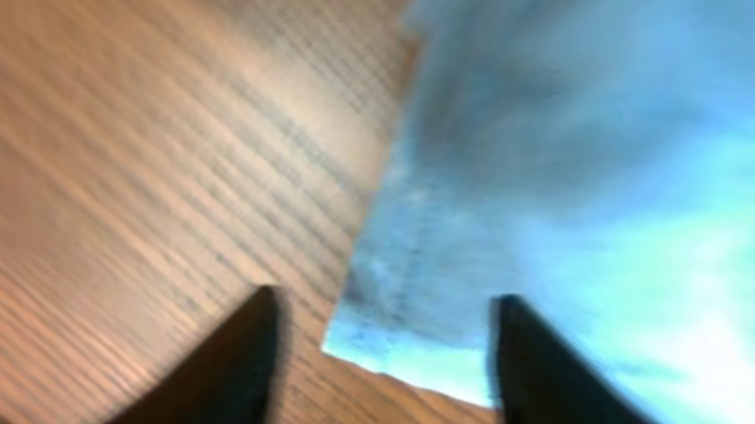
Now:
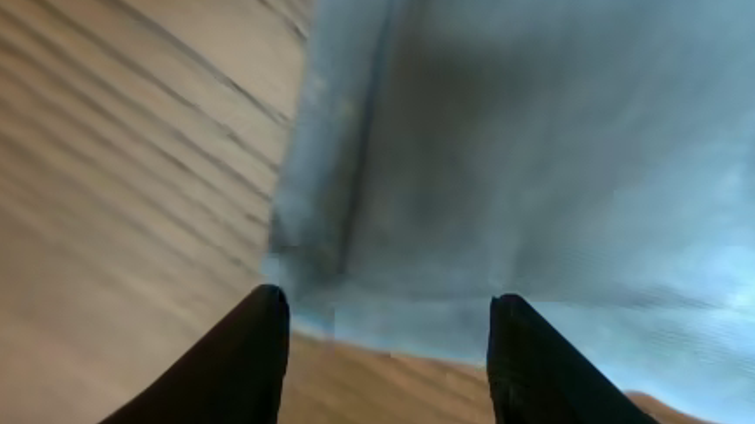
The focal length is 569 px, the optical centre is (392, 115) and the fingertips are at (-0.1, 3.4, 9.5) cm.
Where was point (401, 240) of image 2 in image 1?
[449, 301]
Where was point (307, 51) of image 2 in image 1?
[388, 151]
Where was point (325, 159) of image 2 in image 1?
[395, 231]
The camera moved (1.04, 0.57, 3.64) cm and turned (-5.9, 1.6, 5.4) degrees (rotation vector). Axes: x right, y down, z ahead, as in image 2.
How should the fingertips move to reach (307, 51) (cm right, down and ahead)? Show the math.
Match in image 1: (388, 151)
Lens distortion: small
Corrected for the turn = (388, 151) rotated by (5.9, -1.6, -5.4) degrees = (373, 93)
Shift in x = 373 - 307 = 66 px
Pixels from centre = 373 - 392 = -19 px
Depth = (focal length · move right - pixels from centre · move ahead) / shift = (569 · 1.04 - (-19) · 3.64) / 66 = (591.76 - (-69.16)) / 66 = 660.92 / 66 = 10.0 cm
Right of the camera = (x - centre x) · depth / focal length = (307 - 392) · 10.0 / 569 = -1.5 cm
Down from the camera = (y - centre y) · depth / focal length = (51 - 115) · 10.0 / 569 = -1.1 cm
Offset = (right, down, depth) - fingertips = (-1.5, -1.1, 10.0) - (-0.1, 3.4, 9.5) = (-1.4, -4.5, 0.5) cm
Between the fingers? no
